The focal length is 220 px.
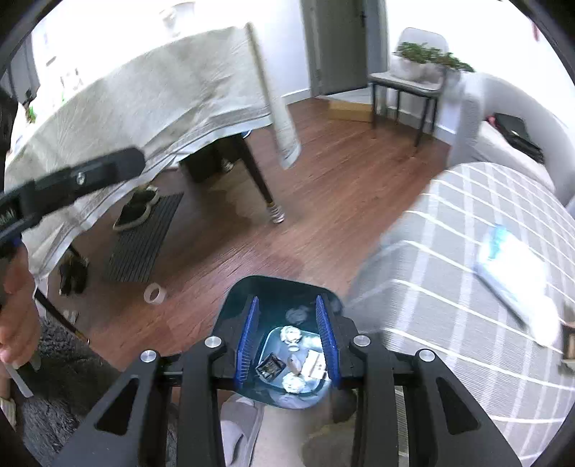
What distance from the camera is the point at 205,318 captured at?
0.672m

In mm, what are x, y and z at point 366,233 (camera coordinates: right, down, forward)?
(301, -33, 793)

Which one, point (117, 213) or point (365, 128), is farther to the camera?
point (365, 128)

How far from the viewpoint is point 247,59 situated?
36.2cm

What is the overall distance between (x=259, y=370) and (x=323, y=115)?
1746 millimetres

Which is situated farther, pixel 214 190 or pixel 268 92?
pixel 214 190

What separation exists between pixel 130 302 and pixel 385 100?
6.910 feet

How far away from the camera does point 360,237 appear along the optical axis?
78.8 centimetres

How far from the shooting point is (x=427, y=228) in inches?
5.75

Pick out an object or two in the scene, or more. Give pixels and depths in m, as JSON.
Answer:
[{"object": "ribbed mat", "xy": [143, 237], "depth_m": 0.955}, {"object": "tape roll", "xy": [154, 292], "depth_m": 0.737}, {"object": "dark packet", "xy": [269, 366], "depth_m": 0.534}]

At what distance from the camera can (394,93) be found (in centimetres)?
126.2

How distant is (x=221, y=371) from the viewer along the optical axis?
6.6 centimetres

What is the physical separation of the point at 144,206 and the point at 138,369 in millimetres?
1247

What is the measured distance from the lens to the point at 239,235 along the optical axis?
871 millimetres

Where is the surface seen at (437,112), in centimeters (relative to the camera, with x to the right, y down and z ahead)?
(106.5, -92.0, 108.7)

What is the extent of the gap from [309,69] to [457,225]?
7.633 ft

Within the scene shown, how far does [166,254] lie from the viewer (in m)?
0.864

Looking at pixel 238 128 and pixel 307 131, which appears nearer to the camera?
pixel 238 128
